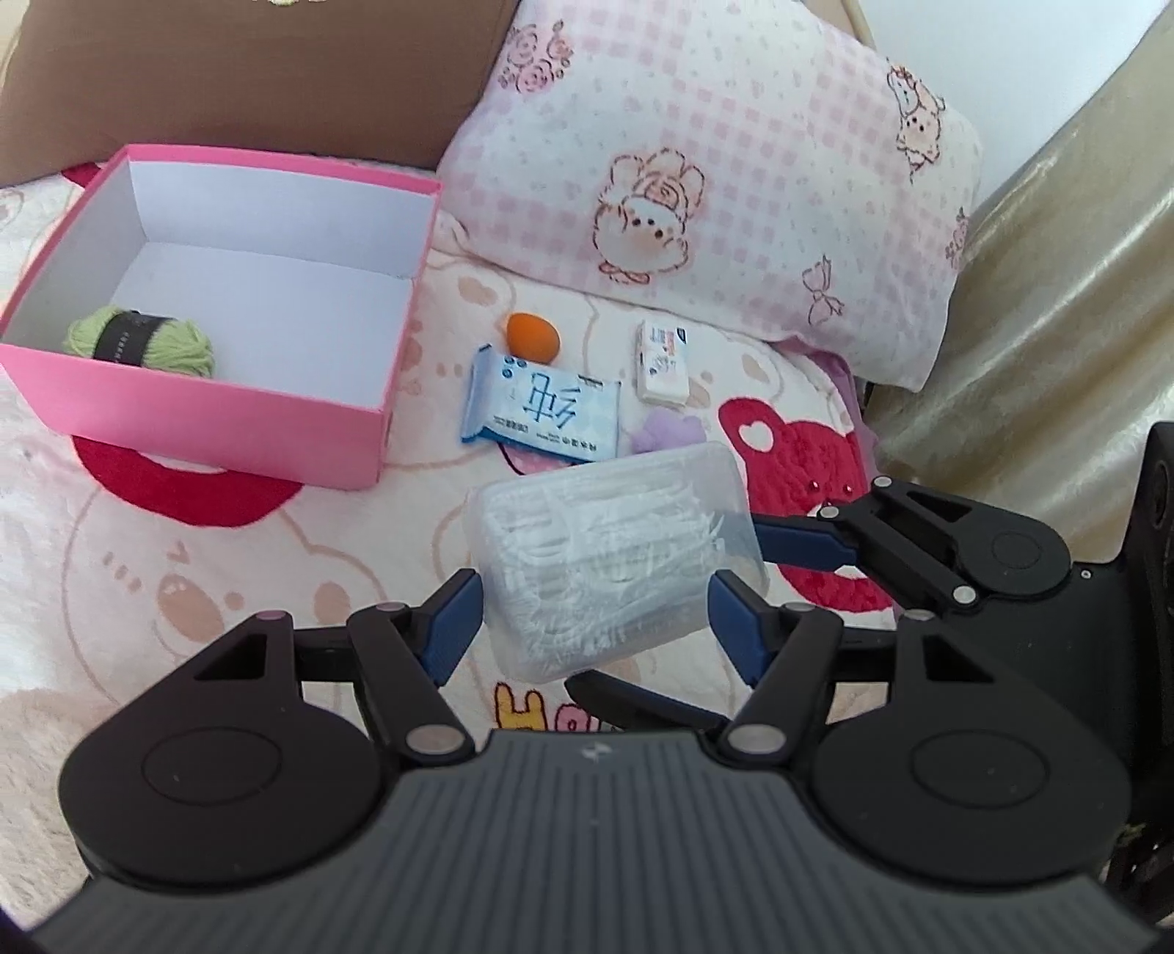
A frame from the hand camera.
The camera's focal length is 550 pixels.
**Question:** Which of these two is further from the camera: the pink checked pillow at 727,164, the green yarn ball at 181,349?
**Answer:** The pink checked pillow is more distant.

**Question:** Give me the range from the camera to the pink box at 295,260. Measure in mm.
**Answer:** Roughly 403 millimeters from the viewpoint.

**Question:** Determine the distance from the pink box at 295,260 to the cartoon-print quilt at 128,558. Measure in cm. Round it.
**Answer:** The distance is about 28 centimeters.

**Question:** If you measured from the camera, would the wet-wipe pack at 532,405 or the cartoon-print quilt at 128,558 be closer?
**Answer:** The nearer one is the cartoon-print quilt.

